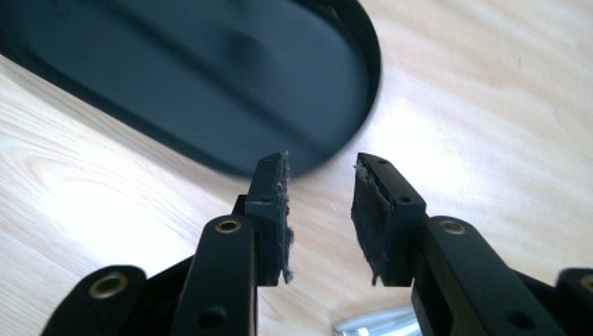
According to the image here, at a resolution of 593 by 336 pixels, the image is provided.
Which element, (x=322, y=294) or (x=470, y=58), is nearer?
(x=322, y=294)

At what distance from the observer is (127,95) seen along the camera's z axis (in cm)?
21.7

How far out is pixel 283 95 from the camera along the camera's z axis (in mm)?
222

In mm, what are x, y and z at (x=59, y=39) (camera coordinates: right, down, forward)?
(-172, -93, 220)

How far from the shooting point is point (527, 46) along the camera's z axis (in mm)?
239

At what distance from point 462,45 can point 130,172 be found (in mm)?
266

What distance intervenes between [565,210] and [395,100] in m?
0.147

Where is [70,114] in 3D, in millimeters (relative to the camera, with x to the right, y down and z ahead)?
(-160, -38, 214)

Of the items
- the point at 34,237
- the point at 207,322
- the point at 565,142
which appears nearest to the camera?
the point at 207,322

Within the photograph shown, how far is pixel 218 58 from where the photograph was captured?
224 mm

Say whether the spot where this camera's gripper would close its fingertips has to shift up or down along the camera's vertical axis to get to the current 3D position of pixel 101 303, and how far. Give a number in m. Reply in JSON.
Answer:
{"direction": "down", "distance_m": 0.017}

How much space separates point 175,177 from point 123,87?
2.98 inches

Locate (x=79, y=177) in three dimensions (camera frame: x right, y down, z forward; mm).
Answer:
(-150, 6, 209)

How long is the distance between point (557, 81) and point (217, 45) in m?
0.263

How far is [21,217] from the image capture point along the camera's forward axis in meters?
0.203

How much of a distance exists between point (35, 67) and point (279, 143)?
18.0 centimetres

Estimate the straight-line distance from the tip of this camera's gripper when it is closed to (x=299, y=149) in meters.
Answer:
0.106

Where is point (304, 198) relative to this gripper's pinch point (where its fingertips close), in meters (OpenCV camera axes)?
(-0.003, 0.015, 0.101)

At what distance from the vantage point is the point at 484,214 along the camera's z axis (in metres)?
0.217

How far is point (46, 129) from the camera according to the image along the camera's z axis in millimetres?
212

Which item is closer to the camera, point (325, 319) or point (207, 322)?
point (207, 322)

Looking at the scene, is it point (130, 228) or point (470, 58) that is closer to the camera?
point (130, 228)

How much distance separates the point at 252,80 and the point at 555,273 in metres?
0.256

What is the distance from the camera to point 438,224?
0.237ft

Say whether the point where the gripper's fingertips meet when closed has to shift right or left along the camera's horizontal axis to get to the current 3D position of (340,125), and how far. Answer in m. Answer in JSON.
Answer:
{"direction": "right", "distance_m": 0.023}

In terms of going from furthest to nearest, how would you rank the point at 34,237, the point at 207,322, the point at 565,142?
the point at 565,142 → the point at 34,237 → the point at 207,322

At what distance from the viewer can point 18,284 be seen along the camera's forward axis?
19.7cm
